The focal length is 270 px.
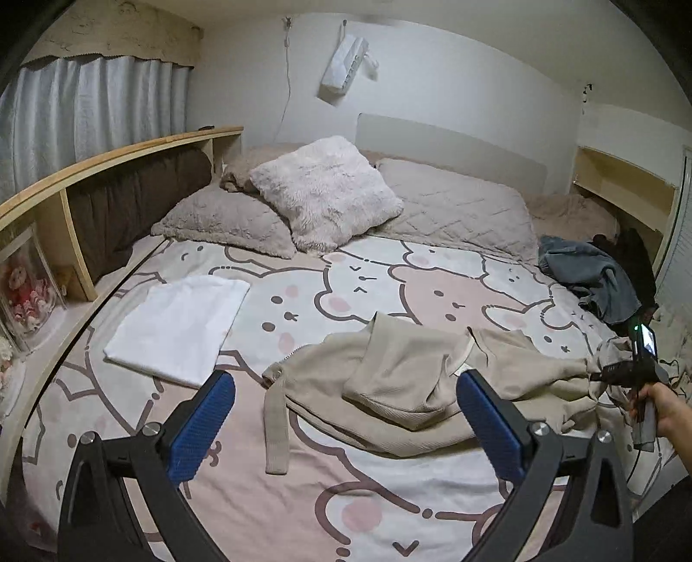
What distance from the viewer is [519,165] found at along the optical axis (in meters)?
1.108

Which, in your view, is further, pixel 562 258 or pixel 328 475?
pixel 562 258

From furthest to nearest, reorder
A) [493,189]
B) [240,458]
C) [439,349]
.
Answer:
[493,189], [439,349], [240,458]

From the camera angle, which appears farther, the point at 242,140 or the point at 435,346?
the point at 242,140

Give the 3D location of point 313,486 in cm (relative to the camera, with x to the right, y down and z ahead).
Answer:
(-3.4, 21.6, 23.9)

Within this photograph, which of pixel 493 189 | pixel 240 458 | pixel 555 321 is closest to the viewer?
pixel 240 458

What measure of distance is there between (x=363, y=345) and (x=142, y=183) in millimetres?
689

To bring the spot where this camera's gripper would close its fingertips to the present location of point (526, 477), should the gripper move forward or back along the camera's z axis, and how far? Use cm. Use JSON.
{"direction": "back", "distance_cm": 8.7}

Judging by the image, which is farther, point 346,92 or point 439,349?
point 346,92

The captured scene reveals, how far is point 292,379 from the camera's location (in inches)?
14.64

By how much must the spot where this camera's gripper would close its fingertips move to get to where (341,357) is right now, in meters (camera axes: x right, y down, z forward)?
(-0.004, 0.066, 0.288)

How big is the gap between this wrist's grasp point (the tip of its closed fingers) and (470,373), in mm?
62

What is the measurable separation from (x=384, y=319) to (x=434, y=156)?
1.050 m

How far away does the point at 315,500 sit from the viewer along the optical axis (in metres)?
0.225

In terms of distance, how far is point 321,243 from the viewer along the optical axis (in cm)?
69.9

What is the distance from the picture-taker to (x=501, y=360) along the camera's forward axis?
417 millimetres

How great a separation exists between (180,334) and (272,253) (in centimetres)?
34.5

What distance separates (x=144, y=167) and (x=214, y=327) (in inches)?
20.37

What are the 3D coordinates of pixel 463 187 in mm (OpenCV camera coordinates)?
(462, -414, 890)

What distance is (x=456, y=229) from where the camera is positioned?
32.58 inches

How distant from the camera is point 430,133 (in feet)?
3.495

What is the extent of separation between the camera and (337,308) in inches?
20.76

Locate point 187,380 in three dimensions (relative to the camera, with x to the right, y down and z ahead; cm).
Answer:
(-22.3, 12.2, 31.6)

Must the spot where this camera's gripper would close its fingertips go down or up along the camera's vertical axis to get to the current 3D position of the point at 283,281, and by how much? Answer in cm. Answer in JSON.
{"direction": "up", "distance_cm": 6.4}

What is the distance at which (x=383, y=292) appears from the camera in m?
0.586

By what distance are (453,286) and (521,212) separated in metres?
0.602

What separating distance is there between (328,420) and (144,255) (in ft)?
1.986
